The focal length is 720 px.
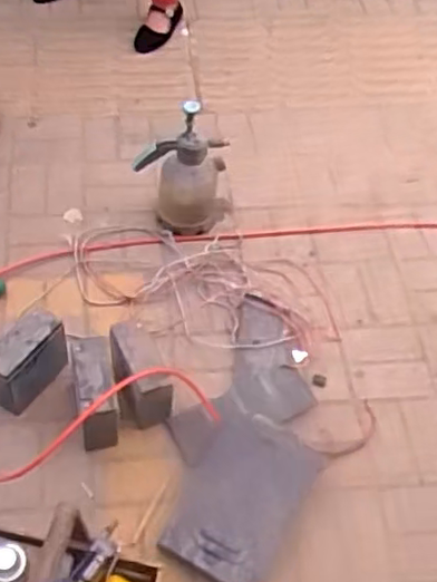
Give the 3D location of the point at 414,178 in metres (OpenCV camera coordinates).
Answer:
(0.544, -0.311, 2.064)

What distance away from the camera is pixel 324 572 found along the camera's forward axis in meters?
1.379

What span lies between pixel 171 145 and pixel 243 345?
0.505m

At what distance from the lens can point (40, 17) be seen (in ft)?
8.343

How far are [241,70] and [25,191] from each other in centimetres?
86.0

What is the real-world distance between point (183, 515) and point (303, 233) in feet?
2.813

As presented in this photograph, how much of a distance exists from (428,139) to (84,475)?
4.625ft

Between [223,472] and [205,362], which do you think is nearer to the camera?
[223,472]

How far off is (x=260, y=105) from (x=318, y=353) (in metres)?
0.912

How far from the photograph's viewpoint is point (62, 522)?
3.748ft

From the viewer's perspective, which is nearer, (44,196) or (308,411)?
(308,411)

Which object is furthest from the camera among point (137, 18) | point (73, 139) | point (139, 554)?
point (137, 18)

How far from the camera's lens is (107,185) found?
1.972 meters

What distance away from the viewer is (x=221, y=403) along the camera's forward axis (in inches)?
62.85

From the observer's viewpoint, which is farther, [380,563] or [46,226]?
[46,226]

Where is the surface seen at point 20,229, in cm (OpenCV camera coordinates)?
(-50.8, -15.7, 181.7)

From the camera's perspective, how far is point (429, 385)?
1.662 m

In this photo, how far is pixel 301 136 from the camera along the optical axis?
2.170 metres

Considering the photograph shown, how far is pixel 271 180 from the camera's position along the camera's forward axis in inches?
80.14

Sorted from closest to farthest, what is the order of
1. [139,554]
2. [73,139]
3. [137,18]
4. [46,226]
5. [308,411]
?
[139,554]
[308,411]
[46,226]
[73,139]
[137,18]

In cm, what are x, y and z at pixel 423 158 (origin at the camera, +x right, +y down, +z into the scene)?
(58.1, -37.4, 211.0)

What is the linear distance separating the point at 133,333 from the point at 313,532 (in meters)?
0.541

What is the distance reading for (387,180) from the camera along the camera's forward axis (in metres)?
2.037
